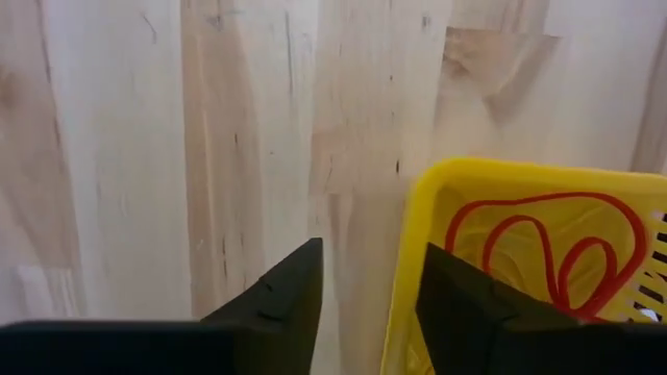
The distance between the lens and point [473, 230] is 13.4 centimetres.
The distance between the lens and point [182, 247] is 13.6 centimetres.
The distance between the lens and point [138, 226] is 13.3 centimetres.
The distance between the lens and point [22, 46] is 11.4 centimetres.
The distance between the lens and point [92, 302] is 14.3 centimetres.
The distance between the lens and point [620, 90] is 12.1 centimetres.
